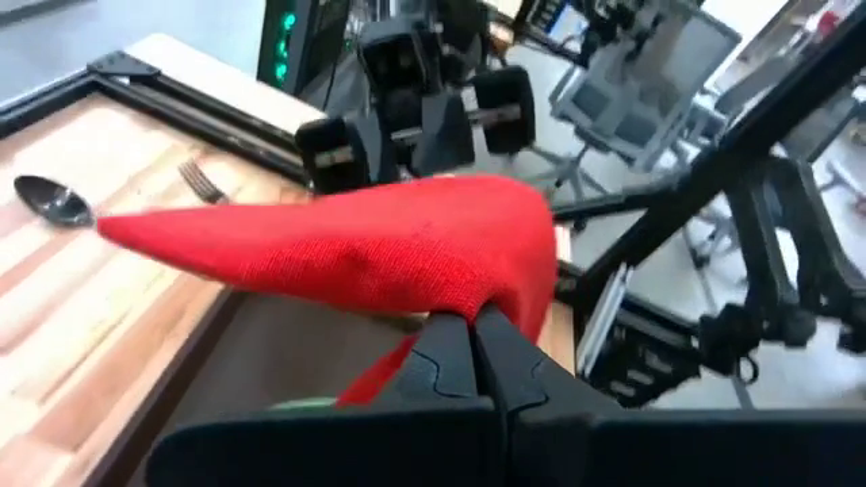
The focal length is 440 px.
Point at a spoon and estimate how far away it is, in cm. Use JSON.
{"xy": [49, 198], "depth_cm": 42.4}
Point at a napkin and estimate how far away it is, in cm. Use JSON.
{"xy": [435, 244], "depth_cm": 10.2}
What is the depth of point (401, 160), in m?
0.345
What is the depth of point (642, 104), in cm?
151.3
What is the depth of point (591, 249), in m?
0.705
